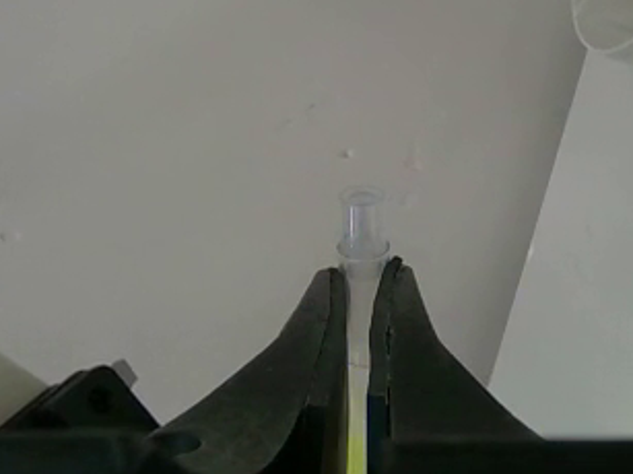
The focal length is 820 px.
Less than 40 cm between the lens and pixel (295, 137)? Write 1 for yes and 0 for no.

0

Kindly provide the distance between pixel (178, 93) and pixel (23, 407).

450 mm

